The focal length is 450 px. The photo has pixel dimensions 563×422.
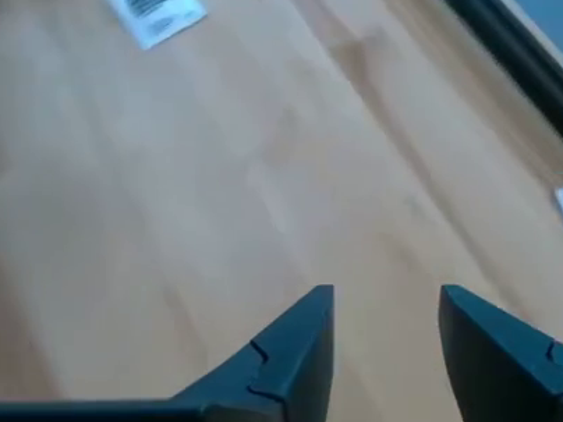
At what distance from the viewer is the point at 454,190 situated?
247 mm

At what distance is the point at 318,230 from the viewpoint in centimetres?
25.0

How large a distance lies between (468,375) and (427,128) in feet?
0.68

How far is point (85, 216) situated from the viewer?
27.2 cm

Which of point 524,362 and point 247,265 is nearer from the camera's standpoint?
point 524,362

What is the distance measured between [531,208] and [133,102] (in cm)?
24.8

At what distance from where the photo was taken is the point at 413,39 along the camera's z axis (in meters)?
0.29

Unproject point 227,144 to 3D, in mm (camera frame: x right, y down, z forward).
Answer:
(-31, -40, 278)

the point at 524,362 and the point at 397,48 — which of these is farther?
the point at 397,48

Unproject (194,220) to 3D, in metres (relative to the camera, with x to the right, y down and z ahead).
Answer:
(-0.047, 0.006, 0.262)

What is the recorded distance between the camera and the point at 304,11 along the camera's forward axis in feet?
1.01

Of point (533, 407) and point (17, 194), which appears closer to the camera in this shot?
point (533, 407)

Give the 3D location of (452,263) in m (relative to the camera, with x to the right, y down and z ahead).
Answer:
(0.092, 0.028, 0.232)

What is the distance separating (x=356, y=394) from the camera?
0.707 ft

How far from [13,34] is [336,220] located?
0.826 ft

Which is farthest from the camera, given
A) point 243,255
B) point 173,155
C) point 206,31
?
point 206,31

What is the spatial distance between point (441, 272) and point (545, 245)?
61mm

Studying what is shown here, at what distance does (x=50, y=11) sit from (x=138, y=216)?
169mm

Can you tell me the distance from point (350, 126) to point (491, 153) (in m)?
0.09

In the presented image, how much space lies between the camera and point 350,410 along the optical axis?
0.699 feet

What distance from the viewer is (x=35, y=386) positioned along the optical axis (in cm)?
24.0

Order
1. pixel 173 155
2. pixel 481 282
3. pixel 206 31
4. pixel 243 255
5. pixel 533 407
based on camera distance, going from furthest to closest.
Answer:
pixel 206 31
pixel 173 155
pixel 243 255
pixel 481 282
pixel 533 407

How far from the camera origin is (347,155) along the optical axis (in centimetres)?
26.4
